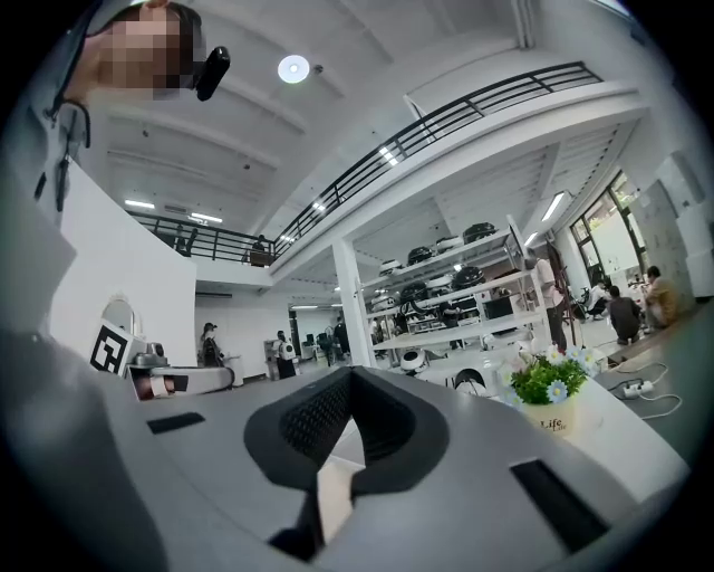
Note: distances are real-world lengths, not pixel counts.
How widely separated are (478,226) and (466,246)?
11.52 inches

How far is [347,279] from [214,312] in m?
3.986

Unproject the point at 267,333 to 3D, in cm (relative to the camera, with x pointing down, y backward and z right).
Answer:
(151.2, -468.2, -268.0)

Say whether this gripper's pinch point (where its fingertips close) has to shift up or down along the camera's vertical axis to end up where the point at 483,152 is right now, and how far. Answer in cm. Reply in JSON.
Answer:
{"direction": "up", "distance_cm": 140.2}

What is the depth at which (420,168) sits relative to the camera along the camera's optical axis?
167.9cm

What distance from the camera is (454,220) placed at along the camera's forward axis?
2.615 meters

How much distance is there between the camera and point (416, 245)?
11.838ft

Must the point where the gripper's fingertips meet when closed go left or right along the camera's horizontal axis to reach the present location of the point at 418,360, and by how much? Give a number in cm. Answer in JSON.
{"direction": "right", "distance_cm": 74.8}

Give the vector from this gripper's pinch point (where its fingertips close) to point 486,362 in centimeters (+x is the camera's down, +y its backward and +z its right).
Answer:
(77.8, -131.3, 139.2)

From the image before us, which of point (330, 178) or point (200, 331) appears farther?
point (330, 178)

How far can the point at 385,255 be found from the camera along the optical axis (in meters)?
3.943

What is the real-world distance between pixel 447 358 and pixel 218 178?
24.373 ft

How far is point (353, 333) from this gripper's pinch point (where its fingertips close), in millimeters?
2152

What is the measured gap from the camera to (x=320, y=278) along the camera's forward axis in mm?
4747

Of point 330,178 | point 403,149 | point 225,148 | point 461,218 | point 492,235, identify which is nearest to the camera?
point 492,235

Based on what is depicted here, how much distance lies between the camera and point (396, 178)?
71.39 inches

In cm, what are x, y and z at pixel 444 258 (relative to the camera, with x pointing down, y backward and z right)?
(-26.3, -163.9, 93.3)

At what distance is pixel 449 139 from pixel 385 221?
50.45 inches

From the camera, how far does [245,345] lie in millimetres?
4098

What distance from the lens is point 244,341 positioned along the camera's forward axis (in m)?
4.108

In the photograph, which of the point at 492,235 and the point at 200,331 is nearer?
the point at 492,235

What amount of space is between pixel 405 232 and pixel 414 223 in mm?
299

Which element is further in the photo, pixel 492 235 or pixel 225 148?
pixel 225 148

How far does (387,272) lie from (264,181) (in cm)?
544.8

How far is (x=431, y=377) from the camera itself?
159.6 centimetres

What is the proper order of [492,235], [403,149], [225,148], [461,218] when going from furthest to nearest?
[225,148]
[461,218]
[403,149]
[492,235]

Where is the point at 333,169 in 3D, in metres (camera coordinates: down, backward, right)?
(-3.807, -4.969, -0.747)
